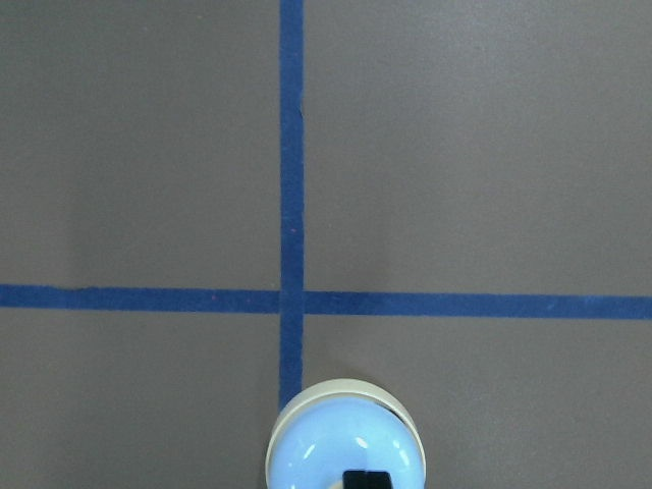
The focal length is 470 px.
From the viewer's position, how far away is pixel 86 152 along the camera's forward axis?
199 mm

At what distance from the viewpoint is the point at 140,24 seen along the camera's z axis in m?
0.197

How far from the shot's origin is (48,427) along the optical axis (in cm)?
20.2

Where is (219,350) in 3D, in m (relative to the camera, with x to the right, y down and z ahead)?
(-0.045, 0.046, 0.200)

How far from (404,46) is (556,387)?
157mm

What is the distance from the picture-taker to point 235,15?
0.197 meters

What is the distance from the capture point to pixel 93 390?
0.662ft

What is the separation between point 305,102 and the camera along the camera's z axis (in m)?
0.197

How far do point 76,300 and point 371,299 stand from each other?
12.6 centimetres

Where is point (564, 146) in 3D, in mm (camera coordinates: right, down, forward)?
(100, -40, 196)

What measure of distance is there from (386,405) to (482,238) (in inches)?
3.11

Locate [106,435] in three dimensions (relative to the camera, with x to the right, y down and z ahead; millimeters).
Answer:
(-95, 83, 202)

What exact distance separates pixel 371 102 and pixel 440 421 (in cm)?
13.8

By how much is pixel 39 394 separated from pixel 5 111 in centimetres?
12.2

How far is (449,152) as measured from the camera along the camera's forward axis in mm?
197

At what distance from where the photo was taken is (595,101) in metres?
0.196

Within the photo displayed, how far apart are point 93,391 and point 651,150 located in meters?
0.258

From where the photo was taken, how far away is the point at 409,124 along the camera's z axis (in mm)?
197
